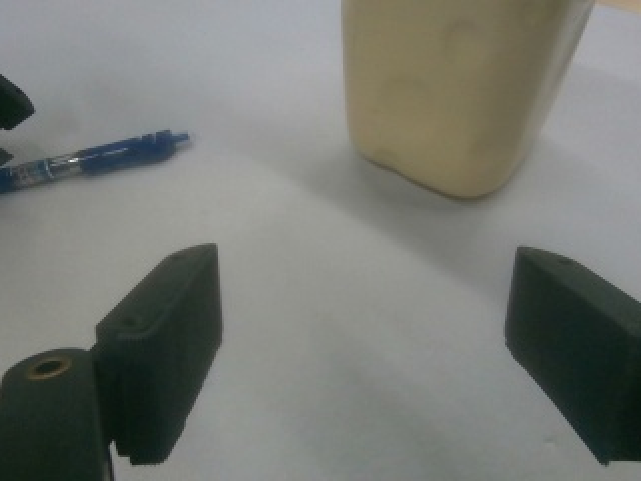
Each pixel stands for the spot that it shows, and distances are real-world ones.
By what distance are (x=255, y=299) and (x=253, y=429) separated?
52 mm

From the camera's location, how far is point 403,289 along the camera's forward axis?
180mm

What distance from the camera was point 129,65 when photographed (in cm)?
30.0

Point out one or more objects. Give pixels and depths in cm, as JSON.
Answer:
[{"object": "pen", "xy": [51, 171], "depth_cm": 22.9}, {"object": "cup", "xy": [455, 91], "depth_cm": 16.0}]

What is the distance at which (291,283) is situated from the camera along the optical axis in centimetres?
18.5

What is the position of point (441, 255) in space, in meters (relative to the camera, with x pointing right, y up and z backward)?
(0.053, -0.007, -0.190)

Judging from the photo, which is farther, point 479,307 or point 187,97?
point 187,97

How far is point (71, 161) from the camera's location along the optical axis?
0.756 ft

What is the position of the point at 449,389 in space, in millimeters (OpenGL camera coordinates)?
(46, -53, -154)

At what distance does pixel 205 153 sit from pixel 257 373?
0.131 meters

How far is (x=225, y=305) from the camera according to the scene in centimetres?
18.1

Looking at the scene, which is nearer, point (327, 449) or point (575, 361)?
point (575, 361)

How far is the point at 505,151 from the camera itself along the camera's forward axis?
7.09 inches

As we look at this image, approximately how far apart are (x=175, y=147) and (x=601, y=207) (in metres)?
0.218

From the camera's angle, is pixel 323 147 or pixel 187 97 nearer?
pixel 323 147

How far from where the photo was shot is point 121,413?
0.216 feet

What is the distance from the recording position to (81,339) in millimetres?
174

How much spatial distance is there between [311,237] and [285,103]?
10.4cm
